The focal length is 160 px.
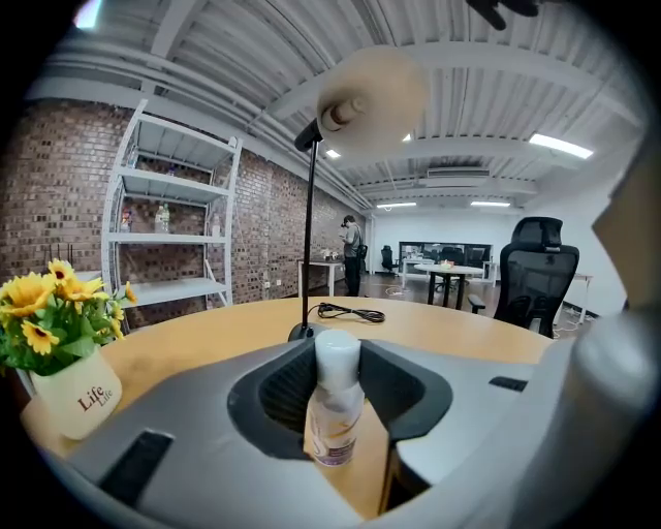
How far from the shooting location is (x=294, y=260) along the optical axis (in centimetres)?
285.7

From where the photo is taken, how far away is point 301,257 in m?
3.01

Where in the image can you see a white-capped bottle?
(335, 412)

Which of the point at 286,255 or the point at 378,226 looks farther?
the point at 378,226

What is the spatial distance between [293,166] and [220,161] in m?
1.60

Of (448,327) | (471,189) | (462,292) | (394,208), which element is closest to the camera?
(448,327)

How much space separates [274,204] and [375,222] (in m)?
3.79

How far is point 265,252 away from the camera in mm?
2298

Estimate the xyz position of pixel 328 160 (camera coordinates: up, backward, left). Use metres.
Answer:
(2.084, -2.961, 0.105)

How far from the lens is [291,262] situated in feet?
9.19

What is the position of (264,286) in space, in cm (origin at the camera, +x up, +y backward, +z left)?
(-42.6, -228.7, 107.4)

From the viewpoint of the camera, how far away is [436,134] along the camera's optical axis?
197.2 centimetres

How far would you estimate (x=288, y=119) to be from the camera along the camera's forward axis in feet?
6.24

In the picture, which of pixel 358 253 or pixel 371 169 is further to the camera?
pixel 371 169

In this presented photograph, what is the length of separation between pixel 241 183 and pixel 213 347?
89.59 inches

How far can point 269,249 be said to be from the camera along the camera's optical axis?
234.5cm

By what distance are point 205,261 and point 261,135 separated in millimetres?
1928

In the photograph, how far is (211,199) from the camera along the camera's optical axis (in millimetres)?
1292
